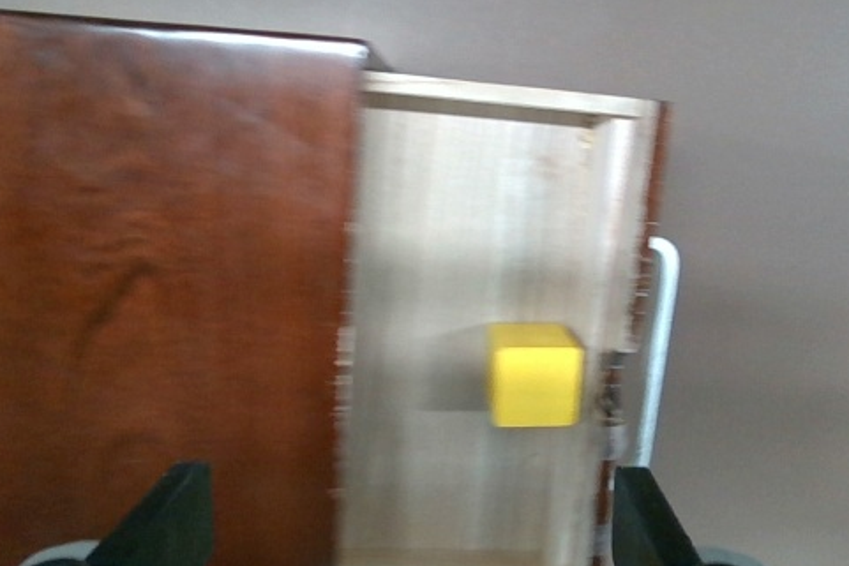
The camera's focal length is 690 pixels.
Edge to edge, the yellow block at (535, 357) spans 54 millimetres.
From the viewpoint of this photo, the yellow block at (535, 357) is 399 millimetres away.
